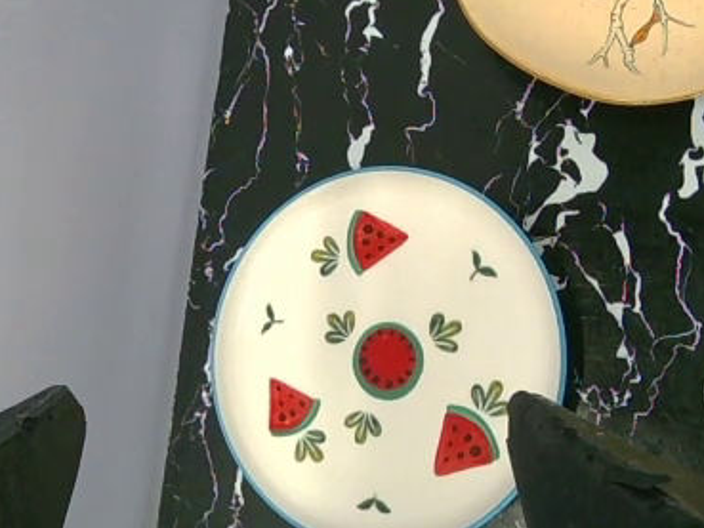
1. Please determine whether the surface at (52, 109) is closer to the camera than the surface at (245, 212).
yes
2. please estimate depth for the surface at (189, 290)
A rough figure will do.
approximately 48 centimetres
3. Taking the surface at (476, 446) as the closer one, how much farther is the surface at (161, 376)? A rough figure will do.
approximately 11 centimetres
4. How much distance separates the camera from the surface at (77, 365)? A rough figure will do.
approximately 44 centimetres
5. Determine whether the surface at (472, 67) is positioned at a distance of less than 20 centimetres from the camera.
no
